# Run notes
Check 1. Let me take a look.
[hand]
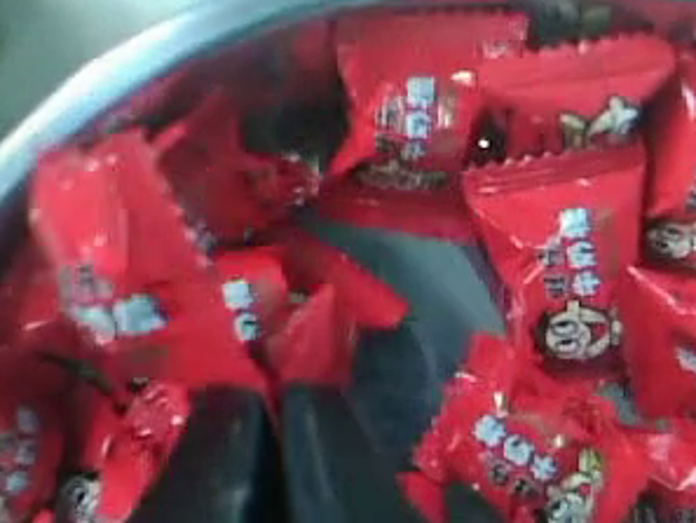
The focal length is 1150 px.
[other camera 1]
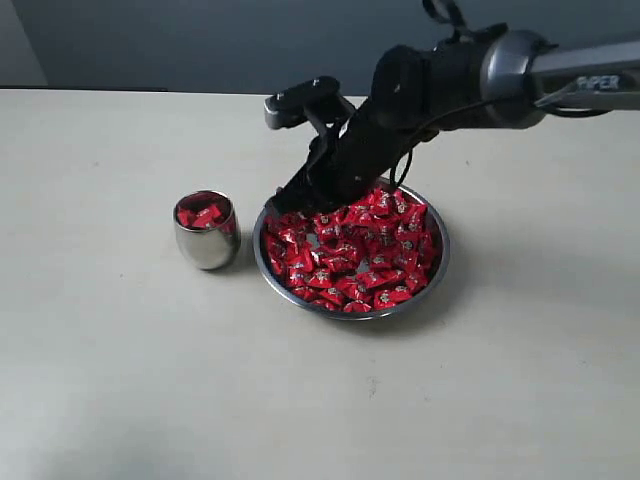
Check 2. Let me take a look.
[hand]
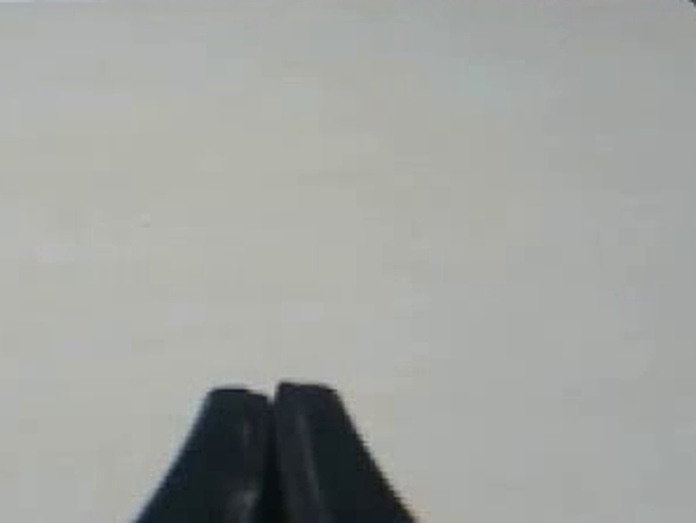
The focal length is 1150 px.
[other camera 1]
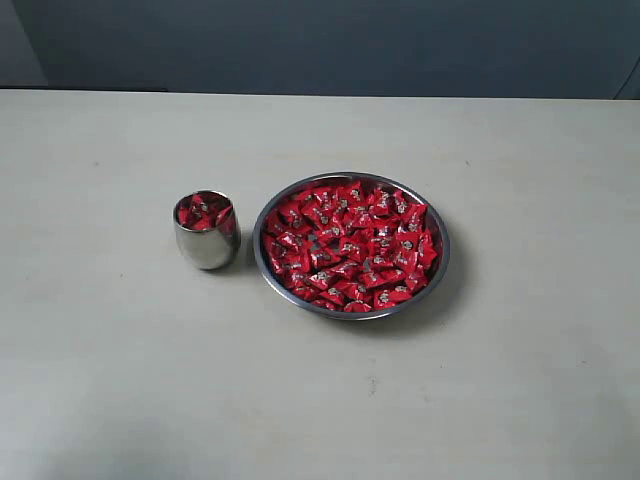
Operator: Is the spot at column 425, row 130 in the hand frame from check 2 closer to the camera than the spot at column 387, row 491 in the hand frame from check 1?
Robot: no
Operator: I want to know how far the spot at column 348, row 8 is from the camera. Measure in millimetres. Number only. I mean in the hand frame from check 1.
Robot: 171
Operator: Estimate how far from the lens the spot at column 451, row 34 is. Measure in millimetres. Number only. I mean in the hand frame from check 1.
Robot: 177
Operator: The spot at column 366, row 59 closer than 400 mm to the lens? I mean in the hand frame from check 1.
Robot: yes
